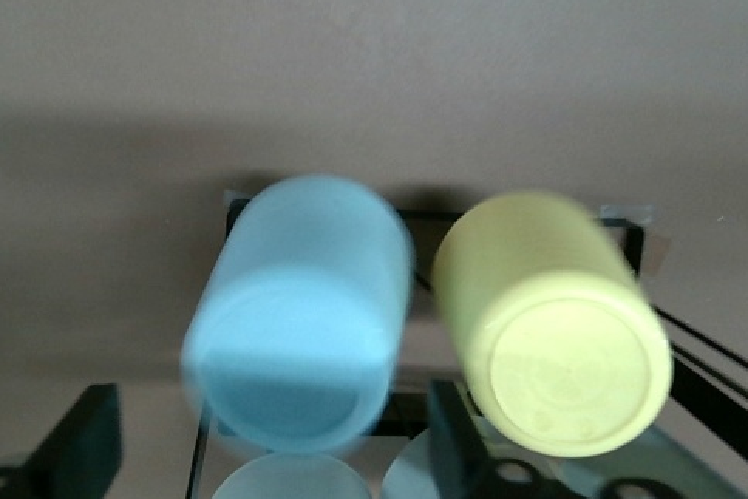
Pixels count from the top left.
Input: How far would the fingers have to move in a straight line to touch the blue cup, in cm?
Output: 2.6 centimeters
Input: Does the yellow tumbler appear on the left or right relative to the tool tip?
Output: right
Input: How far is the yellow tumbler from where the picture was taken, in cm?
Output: 16.7 centimeters
